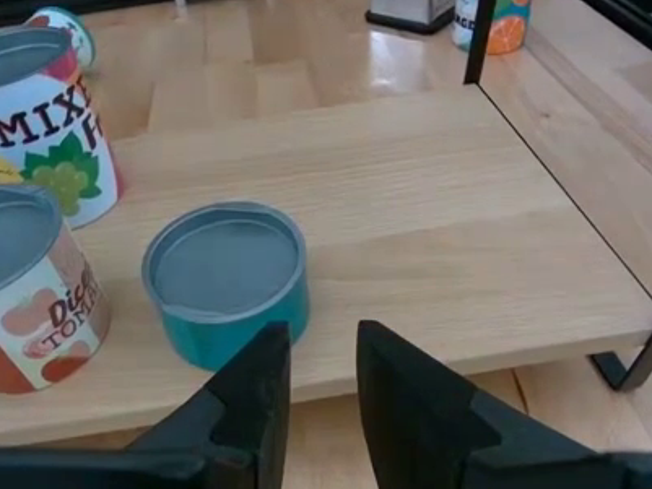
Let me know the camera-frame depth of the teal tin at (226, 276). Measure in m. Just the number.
0.203
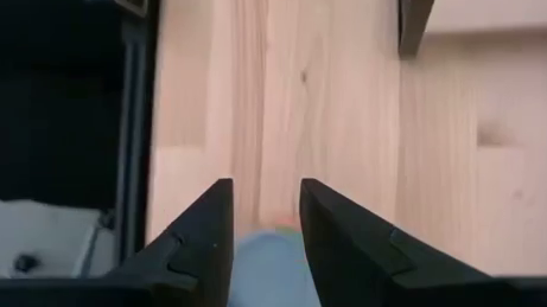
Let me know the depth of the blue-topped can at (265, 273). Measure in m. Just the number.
0.223
